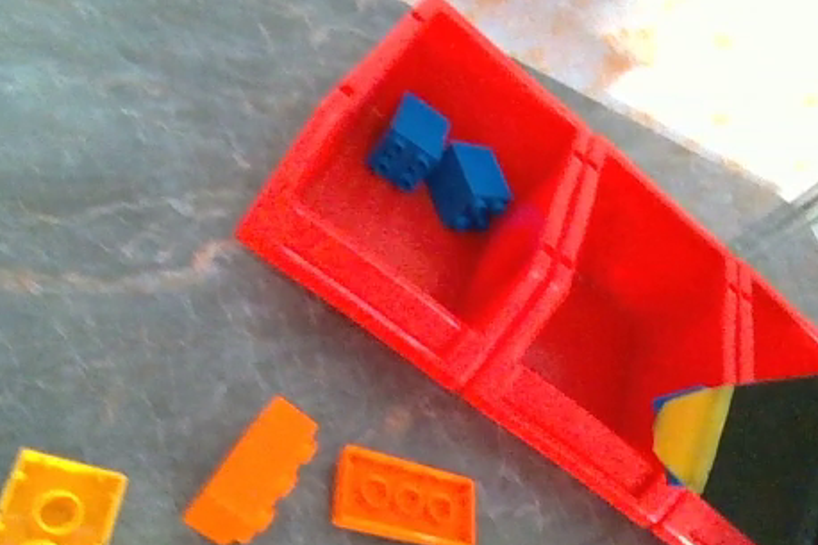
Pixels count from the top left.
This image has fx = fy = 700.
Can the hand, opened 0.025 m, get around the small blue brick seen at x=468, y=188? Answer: No
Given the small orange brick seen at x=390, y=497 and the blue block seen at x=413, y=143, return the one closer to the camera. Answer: The small orange brick
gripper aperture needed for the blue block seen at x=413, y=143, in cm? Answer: 3.2 cm
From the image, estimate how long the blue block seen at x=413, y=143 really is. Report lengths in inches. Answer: 1.8 in
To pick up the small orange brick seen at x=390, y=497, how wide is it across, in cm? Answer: 3.4 cm
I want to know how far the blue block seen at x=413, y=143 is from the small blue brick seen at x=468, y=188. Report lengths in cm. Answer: 3.9 cm
